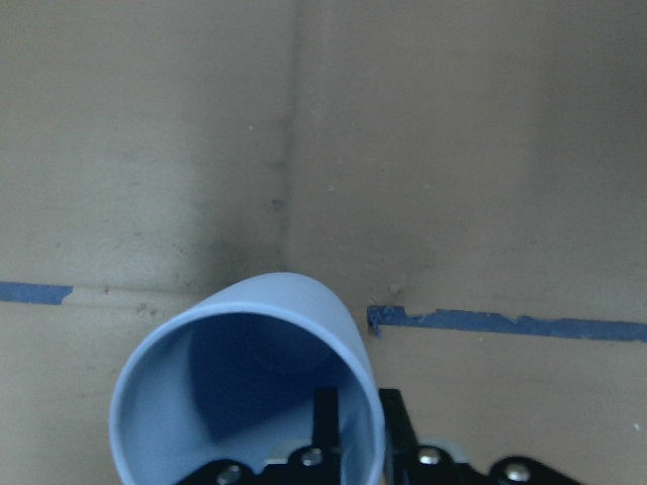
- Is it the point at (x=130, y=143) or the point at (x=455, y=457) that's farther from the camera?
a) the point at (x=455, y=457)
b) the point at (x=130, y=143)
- b) the point at (x=130, y=143)
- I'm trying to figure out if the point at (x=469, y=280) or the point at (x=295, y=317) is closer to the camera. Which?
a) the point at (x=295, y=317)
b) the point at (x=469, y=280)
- a) the point at (x=295, y=317)
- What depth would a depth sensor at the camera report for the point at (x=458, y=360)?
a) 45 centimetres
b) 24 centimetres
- b) 24 centimetres
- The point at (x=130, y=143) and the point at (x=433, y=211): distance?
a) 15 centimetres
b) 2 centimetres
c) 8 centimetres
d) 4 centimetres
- a) 15 centimetres
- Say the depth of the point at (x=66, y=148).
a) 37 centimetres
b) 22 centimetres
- b) 22 centimetres
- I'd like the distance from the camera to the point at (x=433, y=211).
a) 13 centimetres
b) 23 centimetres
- b) 23 centimetres
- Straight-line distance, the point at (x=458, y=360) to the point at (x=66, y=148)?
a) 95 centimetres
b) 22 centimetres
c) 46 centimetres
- b) 22 centimetres
